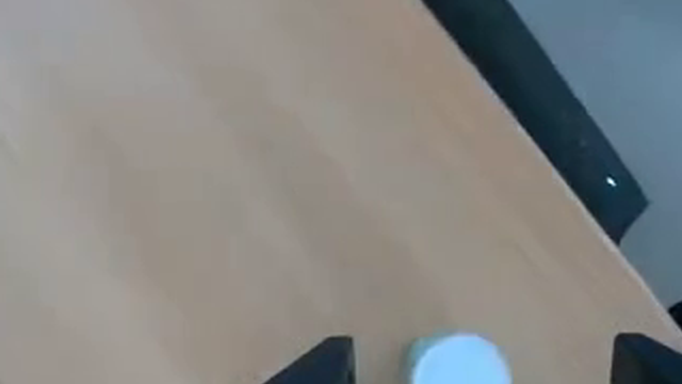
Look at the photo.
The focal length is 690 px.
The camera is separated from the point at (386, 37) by 10.1 inches.
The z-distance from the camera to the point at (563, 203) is 9.6 inches.
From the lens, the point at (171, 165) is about 9.9 inches away.
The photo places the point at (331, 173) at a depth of 9.8 inches.
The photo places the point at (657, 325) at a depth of 9.3 inches.
